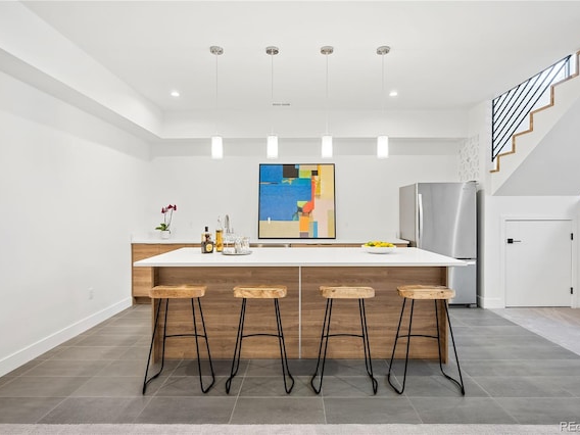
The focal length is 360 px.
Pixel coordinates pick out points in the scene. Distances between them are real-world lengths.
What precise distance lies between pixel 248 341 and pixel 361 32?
2.83 meters

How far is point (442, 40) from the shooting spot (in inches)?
125

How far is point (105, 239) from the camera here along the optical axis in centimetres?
450

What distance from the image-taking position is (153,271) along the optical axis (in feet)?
10.2

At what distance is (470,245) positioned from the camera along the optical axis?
16.2ft

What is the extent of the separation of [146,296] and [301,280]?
297 cm

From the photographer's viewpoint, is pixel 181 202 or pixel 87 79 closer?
pixel 87 79

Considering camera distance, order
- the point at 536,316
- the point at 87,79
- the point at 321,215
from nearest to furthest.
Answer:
1. the point at 87,79
2. the point at 536,316
3. the point at 321,215

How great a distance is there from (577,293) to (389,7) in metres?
4.60

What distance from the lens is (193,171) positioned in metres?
5.88

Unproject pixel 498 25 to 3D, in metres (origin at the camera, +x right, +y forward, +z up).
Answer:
(1.71, 2.93, 1.57)

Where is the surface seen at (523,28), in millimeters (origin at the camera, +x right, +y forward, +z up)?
(1942, 2974, 1575)

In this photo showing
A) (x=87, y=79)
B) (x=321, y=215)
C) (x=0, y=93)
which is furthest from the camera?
(x=321, y=215)

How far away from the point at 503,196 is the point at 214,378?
14.3ft

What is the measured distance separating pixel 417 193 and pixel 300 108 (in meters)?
2.05

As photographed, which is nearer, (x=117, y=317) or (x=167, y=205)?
(x=117, y=317)

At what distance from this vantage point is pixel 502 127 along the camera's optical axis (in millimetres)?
4829

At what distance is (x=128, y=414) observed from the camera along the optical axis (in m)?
2.36

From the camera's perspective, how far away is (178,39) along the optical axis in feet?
10.6

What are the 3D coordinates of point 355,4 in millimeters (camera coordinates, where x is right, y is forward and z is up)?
(489, 2682, 1577)

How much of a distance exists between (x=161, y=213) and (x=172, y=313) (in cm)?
296

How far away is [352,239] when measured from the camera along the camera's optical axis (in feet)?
18.9

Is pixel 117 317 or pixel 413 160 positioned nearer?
pixel 117 317
